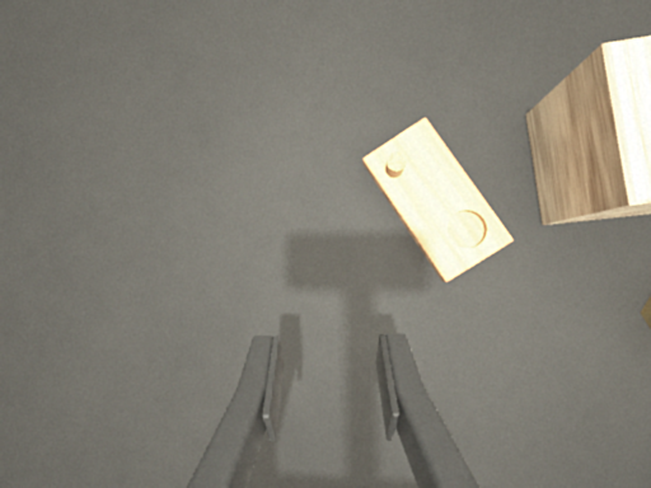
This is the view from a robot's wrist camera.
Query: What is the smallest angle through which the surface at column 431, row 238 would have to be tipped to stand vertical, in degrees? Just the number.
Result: 90
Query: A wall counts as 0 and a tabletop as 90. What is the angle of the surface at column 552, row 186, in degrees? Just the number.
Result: 0
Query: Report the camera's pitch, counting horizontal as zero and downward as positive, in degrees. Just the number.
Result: 82
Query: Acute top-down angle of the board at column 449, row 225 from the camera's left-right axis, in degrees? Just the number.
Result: 58
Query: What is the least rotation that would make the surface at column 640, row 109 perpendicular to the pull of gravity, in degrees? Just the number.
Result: 0
